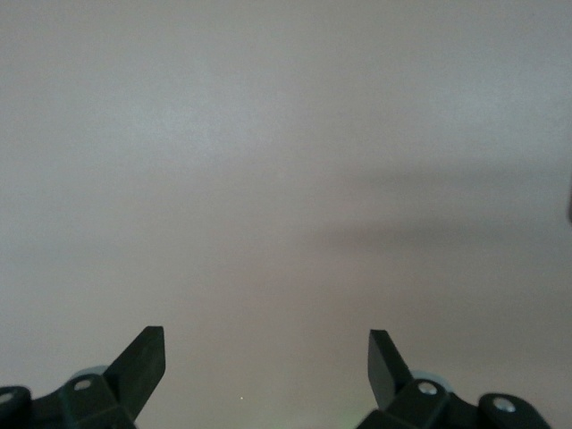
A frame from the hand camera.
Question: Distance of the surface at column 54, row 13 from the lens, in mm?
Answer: 539 millimeters

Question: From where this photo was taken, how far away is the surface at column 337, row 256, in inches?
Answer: 23.5 inches

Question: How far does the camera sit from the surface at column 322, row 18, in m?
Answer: 0.523 meters

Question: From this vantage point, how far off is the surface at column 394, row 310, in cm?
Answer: 61.1 centimeters

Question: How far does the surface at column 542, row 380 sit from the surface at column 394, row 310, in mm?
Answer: 302 millimeters

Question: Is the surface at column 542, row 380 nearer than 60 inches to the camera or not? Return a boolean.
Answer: True

